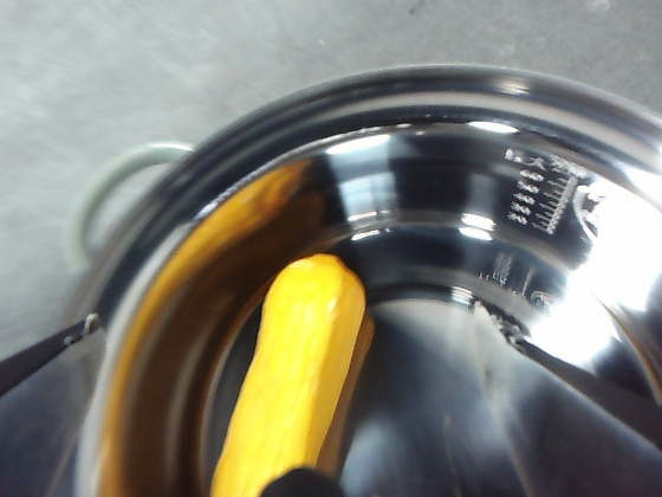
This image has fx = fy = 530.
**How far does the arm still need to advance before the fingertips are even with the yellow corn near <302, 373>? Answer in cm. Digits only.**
6.0

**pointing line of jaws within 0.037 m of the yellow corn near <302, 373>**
no

